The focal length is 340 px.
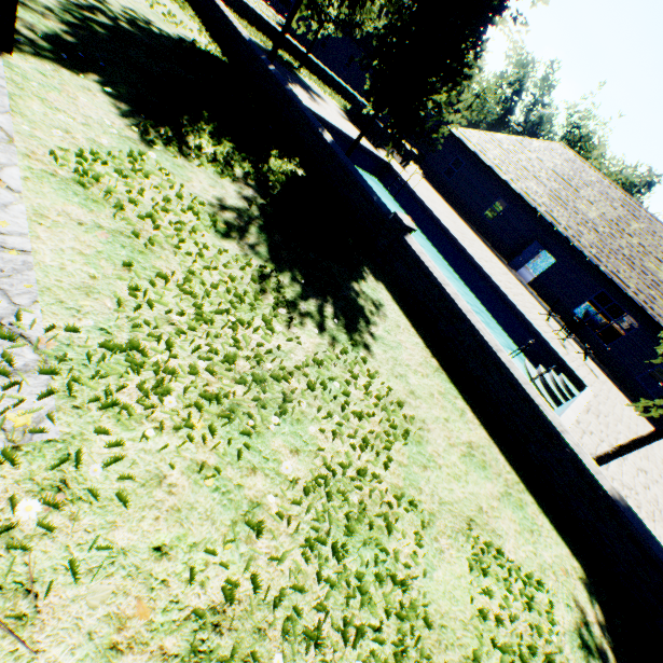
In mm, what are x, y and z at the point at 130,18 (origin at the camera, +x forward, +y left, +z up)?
(7621, 4441, 6916)

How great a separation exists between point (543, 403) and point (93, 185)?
6730 mm

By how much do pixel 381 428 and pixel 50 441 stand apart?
2.98m

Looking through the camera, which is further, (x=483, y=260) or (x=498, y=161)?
(x=498, y=161)

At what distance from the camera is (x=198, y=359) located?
2.99m

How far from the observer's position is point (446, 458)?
14.4ft

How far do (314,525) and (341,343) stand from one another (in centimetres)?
236

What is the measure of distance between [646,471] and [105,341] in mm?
14463

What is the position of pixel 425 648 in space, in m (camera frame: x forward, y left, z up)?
(2.55, -0.69, -2.34)

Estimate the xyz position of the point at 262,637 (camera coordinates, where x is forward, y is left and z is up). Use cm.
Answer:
(202, 41, -180)

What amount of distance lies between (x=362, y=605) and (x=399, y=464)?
147cm

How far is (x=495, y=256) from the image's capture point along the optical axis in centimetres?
2267

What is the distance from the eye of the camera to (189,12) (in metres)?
11.8

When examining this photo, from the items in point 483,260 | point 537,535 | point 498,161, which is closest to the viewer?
point 537,535

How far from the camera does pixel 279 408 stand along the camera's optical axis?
3180 mm

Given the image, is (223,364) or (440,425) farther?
(440,425)

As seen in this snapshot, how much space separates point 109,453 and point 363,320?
3862mm

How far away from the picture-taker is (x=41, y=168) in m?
3.26

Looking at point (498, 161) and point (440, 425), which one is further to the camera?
point (498, 161)

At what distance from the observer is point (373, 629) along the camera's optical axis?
2447mm

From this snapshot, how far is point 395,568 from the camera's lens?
288 cm

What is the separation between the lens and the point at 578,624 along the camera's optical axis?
3908mm

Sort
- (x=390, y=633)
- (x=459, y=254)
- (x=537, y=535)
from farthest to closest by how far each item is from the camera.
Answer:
(x=459, y=254) → (x=537, y=535) → (x=390, y=633)
